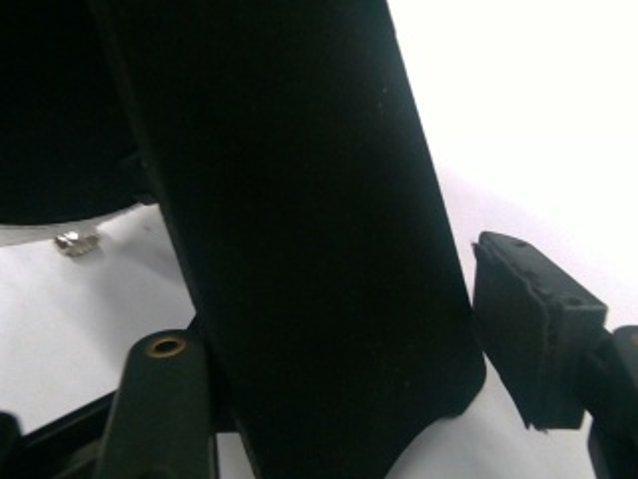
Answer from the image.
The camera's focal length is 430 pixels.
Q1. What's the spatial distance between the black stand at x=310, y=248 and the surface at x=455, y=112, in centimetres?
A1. around 14.6cm

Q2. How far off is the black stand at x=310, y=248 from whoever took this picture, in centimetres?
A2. around 7.7cm

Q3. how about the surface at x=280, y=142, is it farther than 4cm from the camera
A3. yep

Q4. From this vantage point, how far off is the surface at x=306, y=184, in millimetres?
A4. around 77mm

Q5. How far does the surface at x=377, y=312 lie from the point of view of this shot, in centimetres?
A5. around 8.5cm

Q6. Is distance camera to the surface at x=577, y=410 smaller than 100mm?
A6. yep

